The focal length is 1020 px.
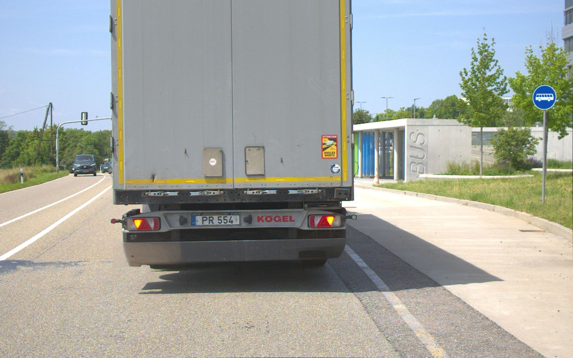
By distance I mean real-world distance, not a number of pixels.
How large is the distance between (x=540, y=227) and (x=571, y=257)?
254 inches

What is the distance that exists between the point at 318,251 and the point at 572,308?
2596 mm

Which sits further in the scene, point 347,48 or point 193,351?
point 347,48

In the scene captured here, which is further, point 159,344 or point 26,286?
point 26,286

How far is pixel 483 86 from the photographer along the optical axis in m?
43.8

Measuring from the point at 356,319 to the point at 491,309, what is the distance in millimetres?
1413

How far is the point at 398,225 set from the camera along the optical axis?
2146cm

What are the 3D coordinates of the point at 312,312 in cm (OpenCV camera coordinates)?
(27, 131, 985)

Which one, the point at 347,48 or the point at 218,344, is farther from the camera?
the point at 347,48

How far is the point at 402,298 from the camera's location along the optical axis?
10.7 metres

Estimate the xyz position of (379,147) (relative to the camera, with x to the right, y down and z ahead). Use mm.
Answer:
(6385, -1854, 68937)

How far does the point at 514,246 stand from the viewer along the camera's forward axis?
55.1 feet

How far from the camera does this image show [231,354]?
25.7ft

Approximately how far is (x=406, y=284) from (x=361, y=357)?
13.5 ft

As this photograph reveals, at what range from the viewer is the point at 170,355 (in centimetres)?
780

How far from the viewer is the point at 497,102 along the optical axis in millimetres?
42779

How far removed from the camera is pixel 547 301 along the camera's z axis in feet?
34.4

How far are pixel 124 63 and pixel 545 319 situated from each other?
4.82m

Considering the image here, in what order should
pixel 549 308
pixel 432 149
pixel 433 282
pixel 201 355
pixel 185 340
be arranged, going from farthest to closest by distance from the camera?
pixel 432 149, pixel 433 282, pixel 549 308, pixel 185 340, pixel 201 355

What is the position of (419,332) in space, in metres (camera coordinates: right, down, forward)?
(1.16, 1.34, 8.80)

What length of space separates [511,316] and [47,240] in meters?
10.7

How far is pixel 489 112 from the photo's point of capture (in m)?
42.7

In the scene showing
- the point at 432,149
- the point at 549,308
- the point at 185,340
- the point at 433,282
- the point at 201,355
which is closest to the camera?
the point at 201,355
